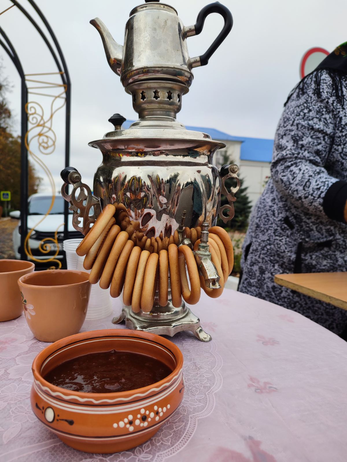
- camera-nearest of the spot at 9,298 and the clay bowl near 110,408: clay bowl near 110,408
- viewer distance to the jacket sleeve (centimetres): 98.2
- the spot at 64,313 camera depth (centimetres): 59.3
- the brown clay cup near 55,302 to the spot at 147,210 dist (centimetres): 18.5
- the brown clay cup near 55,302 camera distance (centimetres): 58.1
